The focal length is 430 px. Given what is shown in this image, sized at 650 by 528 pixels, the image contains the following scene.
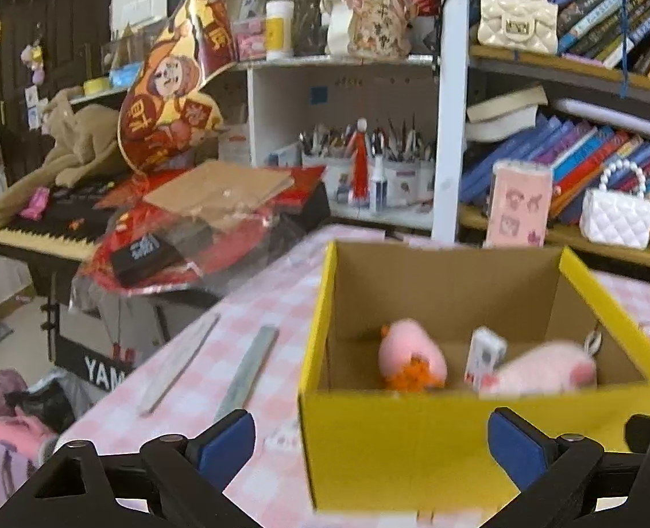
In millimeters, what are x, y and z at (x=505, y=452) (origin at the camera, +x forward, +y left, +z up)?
(113, -54, -57)

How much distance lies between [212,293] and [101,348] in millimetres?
793

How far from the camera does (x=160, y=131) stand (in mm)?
827

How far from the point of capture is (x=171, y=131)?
831 mm

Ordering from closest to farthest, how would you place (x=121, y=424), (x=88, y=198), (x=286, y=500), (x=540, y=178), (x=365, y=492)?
1. (x=365, y=492)
2. (x=286, y=500)
3. (x=121, y=424)
4. (x=540, y=178)
5. (x=88, y=198)

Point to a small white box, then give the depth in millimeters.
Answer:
[486, 354], 348 millimeters

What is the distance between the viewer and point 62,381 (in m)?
1.057

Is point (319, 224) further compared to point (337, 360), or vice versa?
point (319, 224)

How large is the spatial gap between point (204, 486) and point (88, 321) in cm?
133.8

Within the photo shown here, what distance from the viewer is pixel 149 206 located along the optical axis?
2.484 feet

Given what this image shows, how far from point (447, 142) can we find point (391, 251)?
1.065 feet

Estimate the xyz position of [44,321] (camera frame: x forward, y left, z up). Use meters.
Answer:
(1.135, 0.892, -0.152)

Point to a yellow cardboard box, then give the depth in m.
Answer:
(400,449), 0.225 m

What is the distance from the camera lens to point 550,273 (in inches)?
15.32

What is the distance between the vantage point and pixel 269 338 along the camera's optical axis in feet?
1.507

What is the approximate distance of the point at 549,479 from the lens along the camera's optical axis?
0.068m

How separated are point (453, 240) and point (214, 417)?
499 millimetres

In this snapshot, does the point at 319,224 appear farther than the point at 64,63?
No

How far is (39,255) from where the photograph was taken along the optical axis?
0.764 meters
